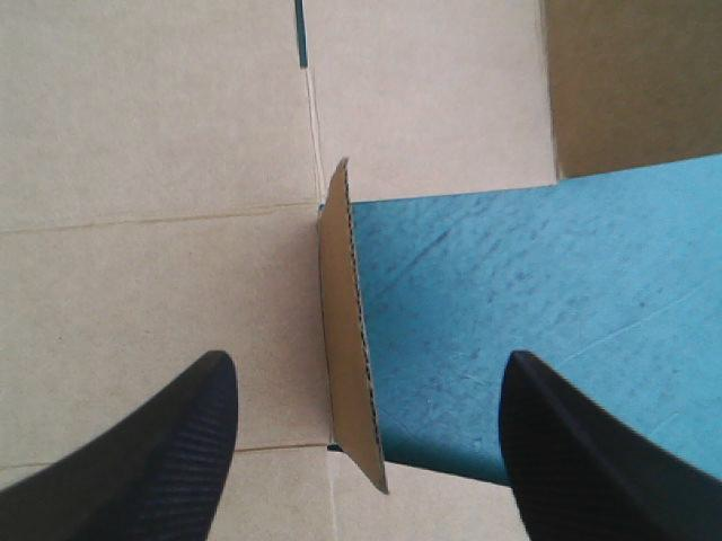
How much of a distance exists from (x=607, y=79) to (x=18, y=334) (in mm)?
257

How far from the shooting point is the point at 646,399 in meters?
0.238

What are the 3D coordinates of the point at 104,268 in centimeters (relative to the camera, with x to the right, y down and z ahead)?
(-10.9, 1.0, 23.9)

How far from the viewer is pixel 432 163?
9.49 inches

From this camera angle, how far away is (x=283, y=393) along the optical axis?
0.238 metres

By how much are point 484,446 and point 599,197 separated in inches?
4.62

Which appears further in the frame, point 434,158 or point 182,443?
point 434,158

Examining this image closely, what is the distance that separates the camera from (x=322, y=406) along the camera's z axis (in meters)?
0.238

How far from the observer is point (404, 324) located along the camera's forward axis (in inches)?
9.46

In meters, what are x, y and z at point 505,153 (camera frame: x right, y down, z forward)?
(0.063, -0.039, 0.241)

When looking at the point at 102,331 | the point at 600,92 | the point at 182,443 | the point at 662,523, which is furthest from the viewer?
the point at 102,331

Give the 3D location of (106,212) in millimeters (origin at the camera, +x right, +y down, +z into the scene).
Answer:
(-108, -14, 240)

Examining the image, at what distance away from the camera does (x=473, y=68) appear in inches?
9.53

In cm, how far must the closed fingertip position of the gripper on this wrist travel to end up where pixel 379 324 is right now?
11.9

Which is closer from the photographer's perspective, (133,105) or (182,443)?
(182,443)

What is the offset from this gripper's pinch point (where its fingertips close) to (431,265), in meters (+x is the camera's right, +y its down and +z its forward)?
(0.030, -0.023, 0.118)

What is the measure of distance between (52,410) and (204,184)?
0.376 feet

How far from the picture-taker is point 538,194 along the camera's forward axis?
24.1 cm

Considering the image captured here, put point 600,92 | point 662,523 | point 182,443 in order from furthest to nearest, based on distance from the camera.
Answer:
point 600,92 → point 182,443 → point 662,523

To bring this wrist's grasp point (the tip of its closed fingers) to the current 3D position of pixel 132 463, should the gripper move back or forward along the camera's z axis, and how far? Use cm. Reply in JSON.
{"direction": "back", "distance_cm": 4.6}

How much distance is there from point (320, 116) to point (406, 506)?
6.70 inches

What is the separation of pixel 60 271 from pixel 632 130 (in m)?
0.233

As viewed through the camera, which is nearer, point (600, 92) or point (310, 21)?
point (600, 92)

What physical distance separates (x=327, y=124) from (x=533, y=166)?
3.56 inches

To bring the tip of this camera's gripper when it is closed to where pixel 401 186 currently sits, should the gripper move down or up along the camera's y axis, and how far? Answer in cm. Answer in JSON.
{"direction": "up", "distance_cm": 5.7}

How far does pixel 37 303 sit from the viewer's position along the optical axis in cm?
23.8

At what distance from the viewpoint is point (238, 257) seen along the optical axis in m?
0.239
